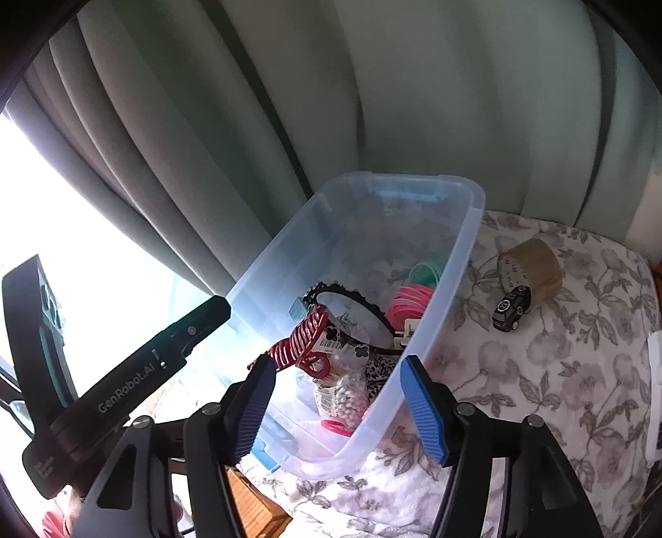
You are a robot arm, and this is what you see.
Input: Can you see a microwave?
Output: No
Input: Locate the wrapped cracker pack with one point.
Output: I don't see any wrapped cracker pack in this image.
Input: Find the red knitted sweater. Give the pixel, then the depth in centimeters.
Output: The camera can't see the red knitted sweater from here.
